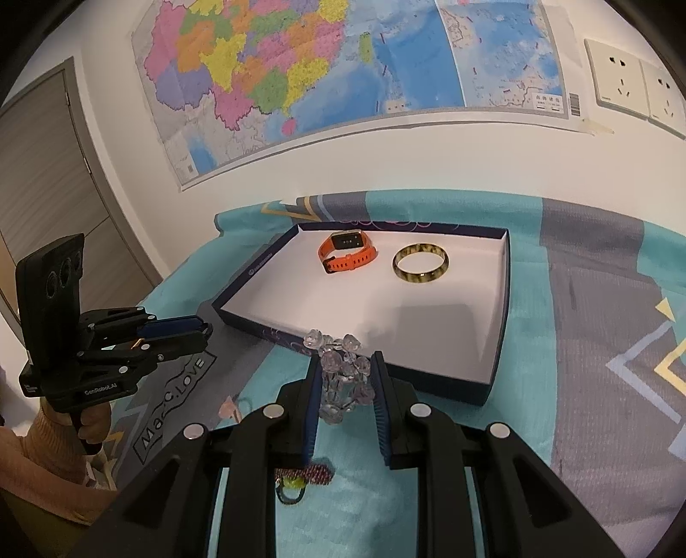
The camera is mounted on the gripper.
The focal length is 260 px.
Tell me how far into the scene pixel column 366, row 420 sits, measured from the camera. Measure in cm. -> About 17.2 centimetres.
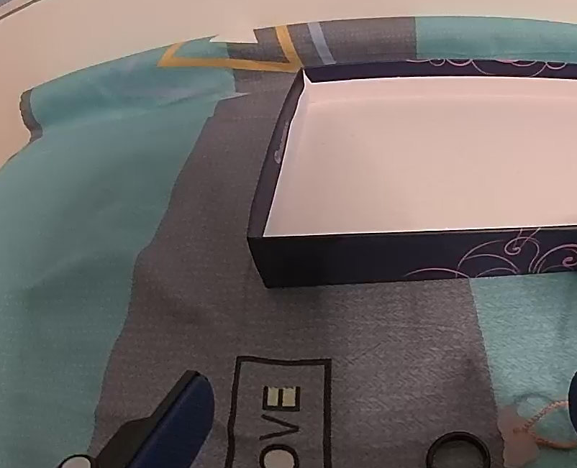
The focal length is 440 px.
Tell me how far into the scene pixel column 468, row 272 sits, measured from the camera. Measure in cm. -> About 18.6 centimetres.
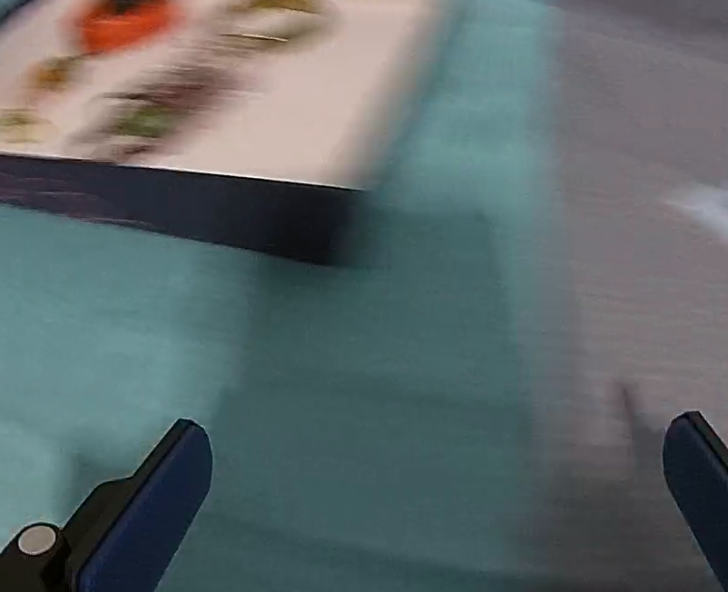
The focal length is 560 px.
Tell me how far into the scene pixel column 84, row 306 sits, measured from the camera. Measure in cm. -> About 16.7 centimetres.
